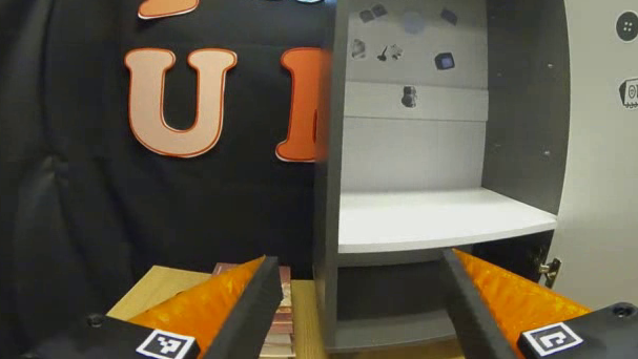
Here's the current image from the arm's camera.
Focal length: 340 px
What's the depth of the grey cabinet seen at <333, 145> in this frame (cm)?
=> 36.4cm
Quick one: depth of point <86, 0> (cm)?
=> 68.8cm
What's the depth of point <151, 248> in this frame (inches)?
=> 34.8in
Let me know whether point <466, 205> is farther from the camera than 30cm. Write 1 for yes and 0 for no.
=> 1
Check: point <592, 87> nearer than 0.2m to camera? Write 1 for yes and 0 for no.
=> 0
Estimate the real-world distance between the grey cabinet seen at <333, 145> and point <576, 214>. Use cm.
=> 36.8cm
